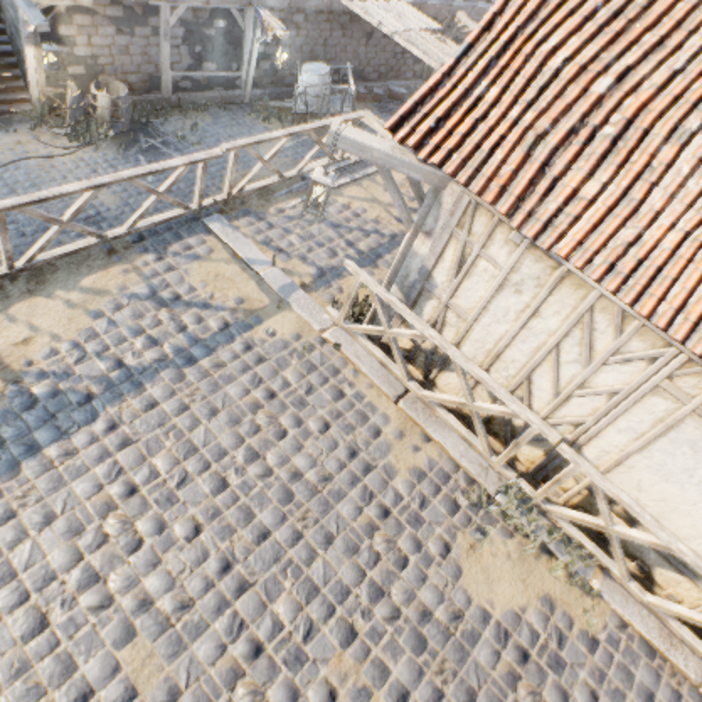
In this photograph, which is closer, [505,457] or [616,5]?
[616,5]

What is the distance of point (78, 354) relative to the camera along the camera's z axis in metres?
6.47

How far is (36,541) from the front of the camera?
17.0 ft

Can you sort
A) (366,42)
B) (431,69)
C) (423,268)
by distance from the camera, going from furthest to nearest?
1. (431,69)
2. (366,42)
3. (423,268)

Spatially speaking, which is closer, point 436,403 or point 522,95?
point 522,95

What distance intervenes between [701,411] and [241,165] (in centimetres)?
1347

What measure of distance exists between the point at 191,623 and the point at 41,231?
9.93 metres

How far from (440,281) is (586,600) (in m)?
4.11

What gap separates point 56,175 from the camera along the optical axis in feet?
42.3

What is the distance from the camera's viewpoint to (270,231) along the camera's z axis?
29.3ft

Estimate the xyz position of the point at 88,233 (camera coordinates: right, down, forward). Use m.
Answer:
(-3.57, -1.62, 7.15)

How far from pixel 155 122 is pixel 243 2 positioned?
4.46 m

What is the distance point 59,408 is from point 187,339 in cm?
173

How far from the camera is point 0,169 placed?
491 inches

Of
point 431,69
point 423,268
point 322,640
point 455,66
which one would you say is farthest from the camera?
point 431,69

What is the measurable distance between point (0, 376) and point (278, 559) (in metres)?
3.71

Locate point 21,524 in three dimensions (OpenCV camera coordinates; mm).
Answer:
(-3161, 1641, 5214)

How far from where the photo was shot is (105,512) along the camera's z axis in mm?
5509

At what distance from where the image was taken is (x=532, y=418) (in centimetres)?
643

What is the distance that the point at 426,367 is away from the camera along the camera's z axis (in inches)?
299

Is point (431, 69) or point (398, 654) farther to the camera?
point (431, 69)

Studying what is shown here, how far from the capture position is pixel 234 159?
27.2 ft

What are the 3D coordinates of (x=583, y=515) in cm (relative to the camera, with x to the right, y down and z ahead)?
(277, 195, 667)
